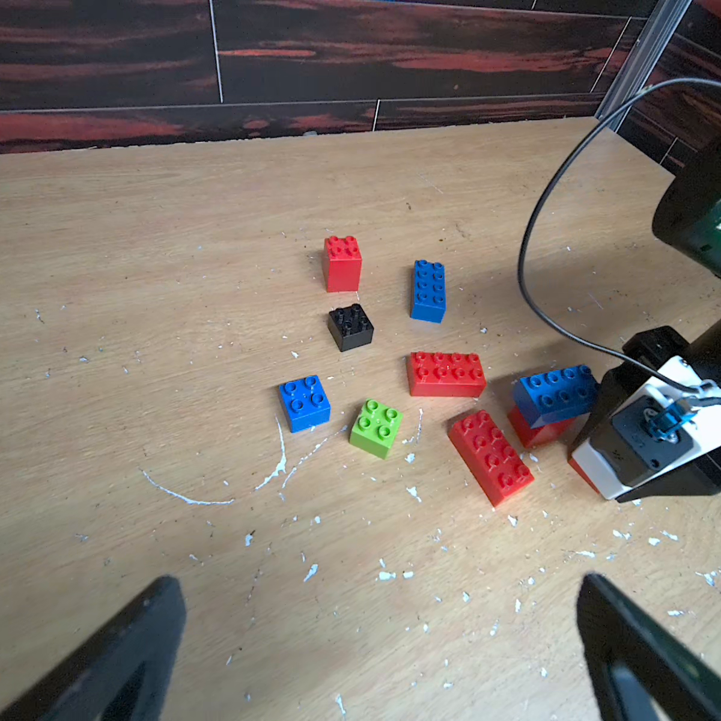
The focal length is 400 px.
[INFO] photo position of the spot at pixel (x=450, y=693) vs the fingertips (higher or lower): lower
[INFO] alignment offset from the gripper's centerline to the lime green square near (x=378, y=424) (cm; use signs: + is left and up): -0.8, -9.0
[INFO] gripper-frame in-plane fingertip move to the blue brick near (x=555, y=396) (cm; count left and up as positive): -13.9, -6.9
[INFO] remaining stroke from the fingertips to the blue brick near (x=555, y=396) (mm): 196
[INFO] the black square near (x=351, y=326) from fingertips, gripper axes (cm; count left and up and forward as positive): 1.5, -4.6, 27.0
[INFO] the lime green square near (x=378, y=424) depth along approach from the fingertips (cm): 19.3
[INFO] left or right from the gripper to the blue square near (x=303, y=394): left
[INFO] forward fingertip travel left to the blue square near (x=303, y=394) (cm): 20.5
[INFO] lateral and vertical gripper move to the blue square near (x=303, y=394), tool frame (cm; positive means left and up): 5.0, -7.3
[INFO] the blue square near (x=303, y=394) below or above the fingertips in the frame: above
